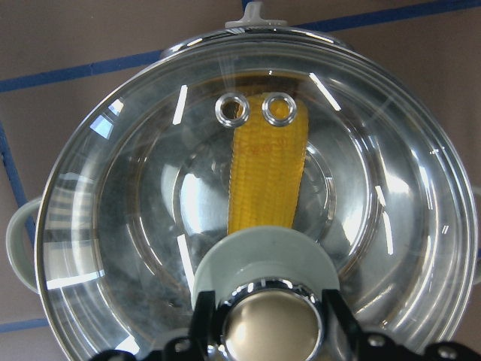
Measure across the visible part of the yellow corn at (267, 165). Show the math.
Real size ≈ 4.8 cm
Endpoints: (232, 162), (302, 168)
Size in pixels = √((302 - 232)² + (168 - 162)²) = 70 px
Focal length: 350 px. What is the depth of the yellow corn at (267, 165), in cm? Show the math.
Depth = focal length × real size / size in pixels = 350 × 4.8 / 70 = 24.0 cm
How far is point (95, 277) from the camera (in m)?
0.217
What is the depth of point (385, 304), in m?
0.236
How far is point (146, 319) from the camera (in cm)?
23.6
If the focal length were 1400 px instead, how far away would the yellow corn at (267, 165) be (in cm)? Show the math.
Depth = focal length × real size / size in pixels = 1400 × 4.8 / 70 = 96.0 cm
